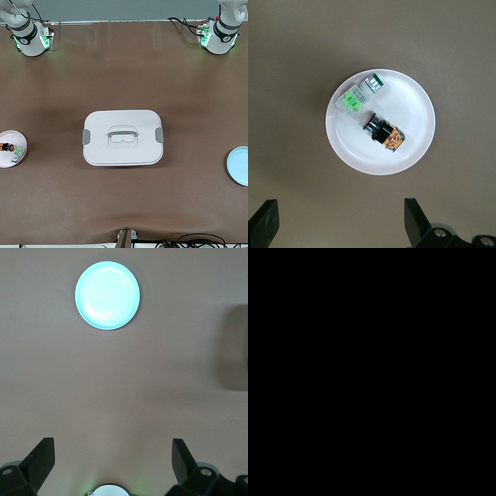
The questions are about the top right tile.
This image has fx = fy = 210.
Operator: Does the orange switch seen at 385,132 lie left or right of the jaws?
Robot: Right.
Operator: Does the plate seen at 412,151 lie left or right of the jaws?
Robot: Right.
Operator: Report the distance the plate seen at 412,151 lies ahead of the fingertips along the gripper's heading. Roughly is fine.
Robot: Roughly 21 centimeters.
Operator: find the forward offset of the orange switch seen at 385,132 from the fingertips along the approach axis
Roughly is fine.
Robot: Roughly 19 centimeters.
